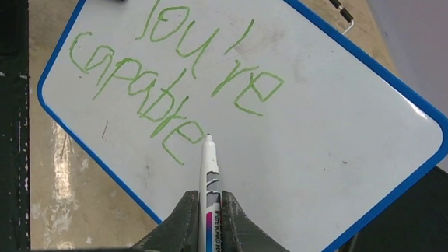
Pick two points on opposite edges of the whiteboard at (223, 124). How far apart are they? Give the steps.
True size ≈ 20.3 cm
Edge pixels: (151, 216), (312, 13)
Size in pixels = √((312 - 151)² + (216 - 13)²) = 259 px
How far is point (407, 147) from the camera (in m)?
0.200
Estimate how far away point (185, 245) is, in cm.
8.4
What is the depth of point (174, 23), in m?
0.241
